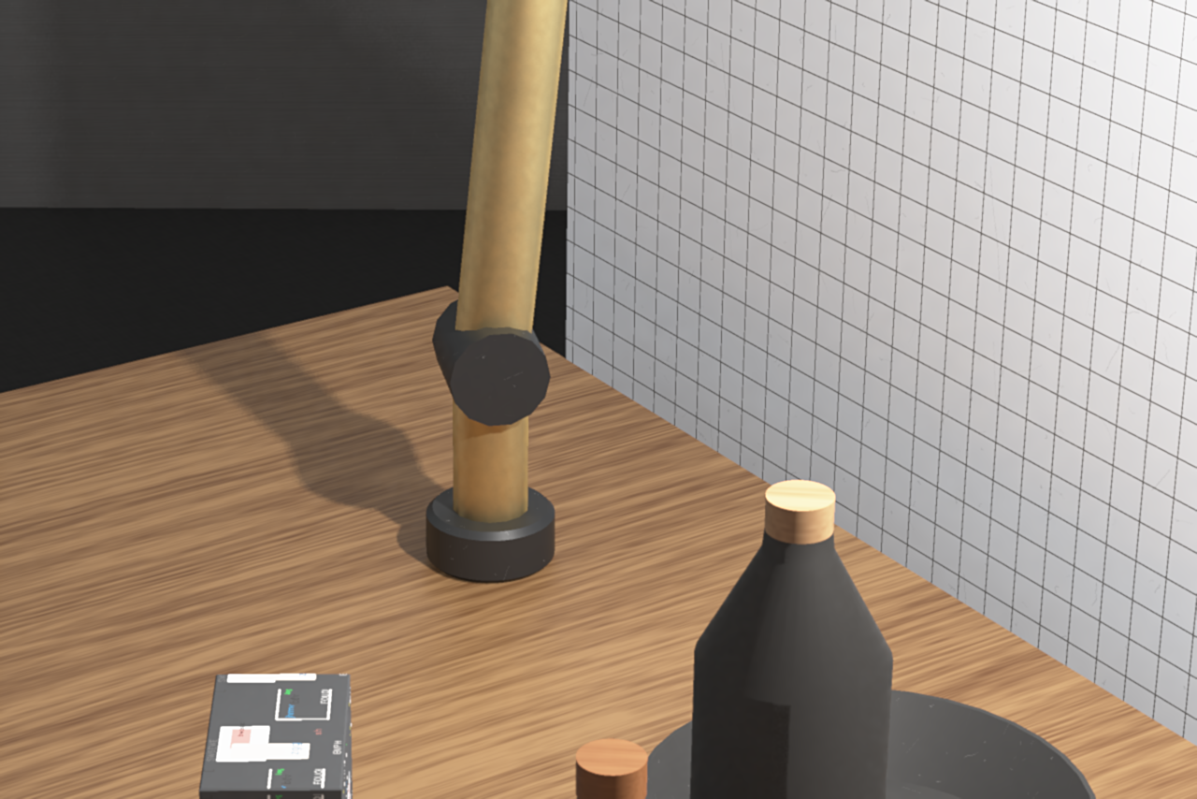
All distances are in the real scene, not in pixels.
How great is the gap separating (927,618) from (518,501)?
0.257 meters

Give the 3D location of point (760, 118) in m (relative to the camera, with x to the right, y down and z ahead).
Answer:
(0.111, -0.192, 2.284)

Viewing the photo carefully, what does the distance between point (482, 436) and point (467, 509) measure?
5.2 centimetres

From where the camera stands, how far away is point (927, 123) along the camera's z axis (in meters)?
2.132

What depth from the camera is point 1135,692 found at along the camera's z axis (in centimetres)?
208.5

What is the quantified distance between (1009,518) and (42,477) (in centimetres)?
62.5

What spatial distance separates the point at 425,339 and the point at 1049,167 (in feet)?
1.737

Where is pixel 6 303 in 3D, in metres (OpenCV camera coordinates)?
(-0.843, -0.136, 4.758)

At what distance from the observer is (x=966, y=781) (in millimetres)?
1807

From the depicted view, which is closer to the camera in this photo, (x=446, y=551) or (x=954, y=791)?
(x=954, y=791)

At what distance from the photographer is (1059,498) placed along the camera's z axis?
210.5 centimetres

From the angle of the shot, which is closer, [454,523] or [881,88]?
[454,523]

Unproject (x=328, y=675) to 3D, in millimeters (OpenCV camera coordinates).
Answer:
(-126, 129, 1556)

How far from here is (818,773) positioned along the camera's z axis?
1452 mm

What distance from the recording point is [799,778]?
4.764 ft

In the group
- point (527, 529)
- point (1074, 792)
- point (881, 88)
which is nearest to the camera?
point (1074, 792)

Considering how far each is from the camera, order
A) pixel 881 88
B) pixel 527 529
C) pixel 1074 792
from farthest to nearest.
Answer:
pixel 881 88
pixel 527 529
pixel 1074 792

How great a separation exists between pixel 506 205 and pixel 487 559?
0.224 m

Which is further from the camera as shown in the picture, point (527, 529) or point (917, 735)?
point (527, 529)

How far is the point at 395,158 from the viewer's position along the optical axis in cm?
508.2

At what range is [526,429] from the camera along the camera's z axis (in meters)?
2.026

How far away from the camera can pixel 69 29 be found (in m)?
4.987

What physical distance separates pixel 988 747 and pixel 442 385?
62.3cm
